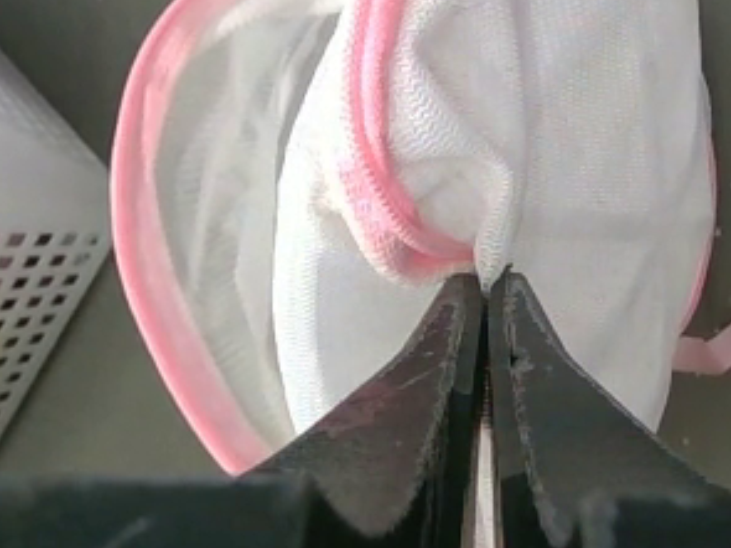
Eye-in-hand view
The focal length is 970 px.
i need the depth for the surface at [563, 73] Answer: 15.0 cm
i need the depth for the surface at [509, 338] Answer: 11.4 cm
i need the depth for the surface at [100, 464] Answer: 44.7 cm
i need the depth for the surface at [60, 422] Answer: 46.6 cm
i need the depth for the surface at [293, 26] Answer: 25.3 cm
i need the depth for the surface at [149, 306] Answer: 25.0 cm
